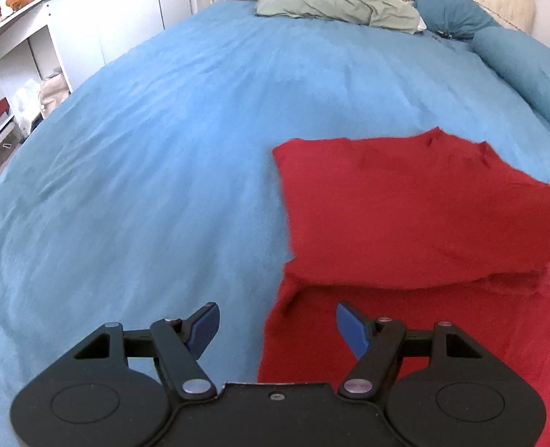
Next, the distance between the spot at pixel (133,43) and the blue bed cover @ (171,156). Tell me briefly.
~92 cm
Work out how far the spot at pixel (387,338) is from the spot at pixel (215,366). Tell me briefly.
11 cm or so.
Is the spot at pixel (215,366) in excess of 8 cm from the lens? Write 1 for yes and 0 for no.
1
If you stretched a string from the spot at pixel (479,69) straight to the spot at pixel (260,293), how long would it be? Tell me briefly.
Around 90 cm, point to point.
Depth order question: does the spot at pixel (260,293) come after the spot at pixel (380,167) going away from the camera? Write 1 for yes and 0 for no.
0
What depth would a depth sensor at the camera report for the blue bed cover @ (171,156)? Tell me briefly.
28 cm from the camera.
